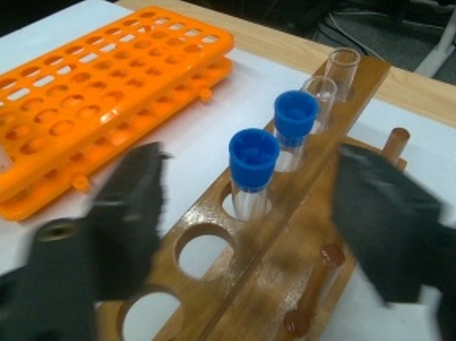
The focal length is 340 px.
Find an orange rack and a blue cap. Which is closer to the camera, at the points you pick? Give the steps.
Orange rack: at (68, 108), depth ≈ 25.6 cm
Blue cap: at (253, 146), depth ≈ 11.5 cm
Compare the depths: 11.5 < 25.6
Closer to the camera: blue cap
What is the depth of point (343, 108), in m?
0.18
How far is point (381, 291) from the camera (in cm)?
7.4
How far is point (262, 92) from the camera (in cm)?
33.5
